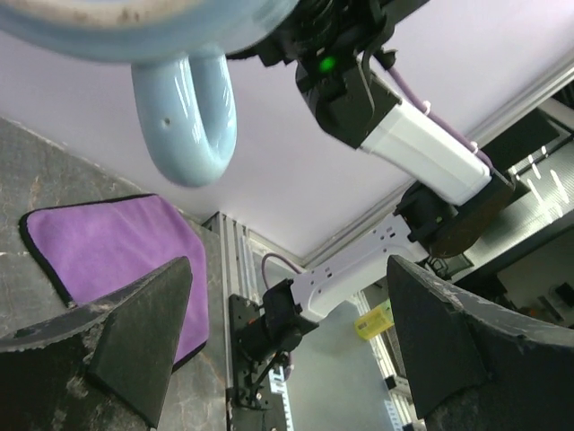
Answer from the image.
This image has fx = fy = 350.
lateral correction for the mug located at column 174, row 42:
Left
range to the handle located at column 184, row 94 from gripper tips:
8.2 cm
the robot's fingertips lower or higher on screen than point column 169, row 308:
Higher
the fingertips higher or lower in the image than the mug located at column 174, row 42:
Lower
